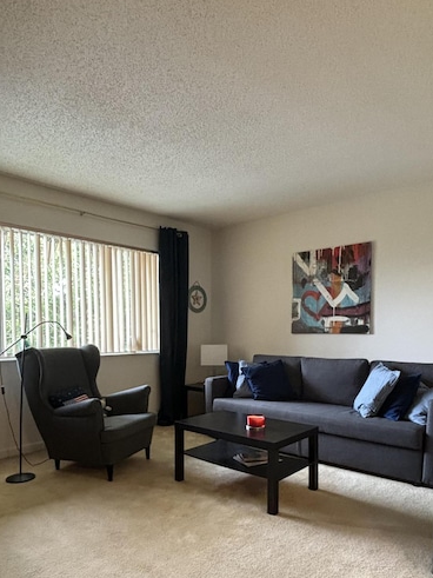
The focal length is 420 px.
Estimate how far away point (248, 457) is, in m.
3.039
